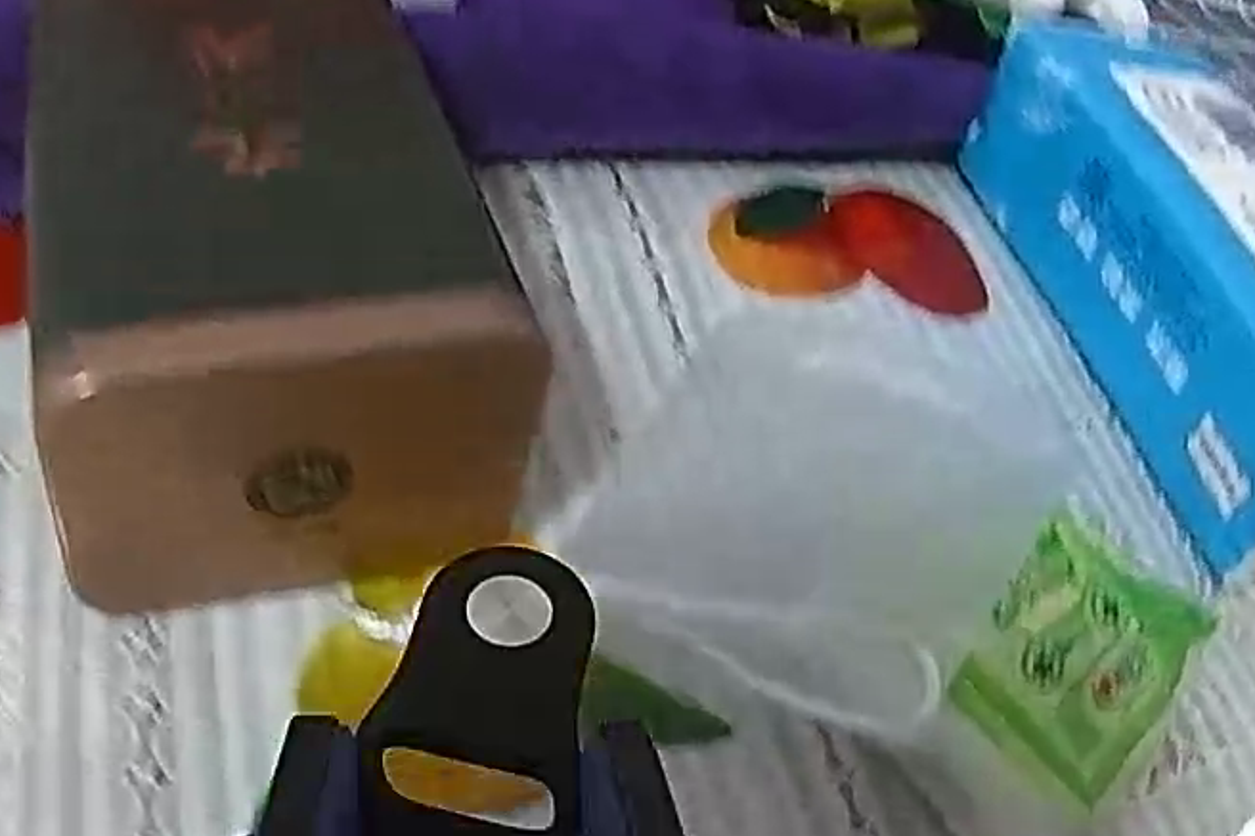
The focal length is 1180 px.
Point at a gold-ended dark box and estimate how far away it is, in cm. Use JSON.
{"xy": [255, 274], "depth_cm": 17.4}
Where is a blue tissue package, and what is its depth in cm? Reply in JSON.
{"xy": [1213, 295], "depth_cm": 23.6}
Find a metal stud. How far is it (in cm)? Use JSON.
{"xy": [511, 611], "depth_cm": 12.8}
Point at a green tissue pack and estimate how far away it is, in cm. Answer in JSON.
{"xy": [1068, 680], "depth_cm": 19.1}
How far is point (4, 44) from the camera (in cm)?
23.1
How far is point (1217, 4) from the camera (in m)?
0.462
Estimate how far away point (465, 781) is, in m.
0.118
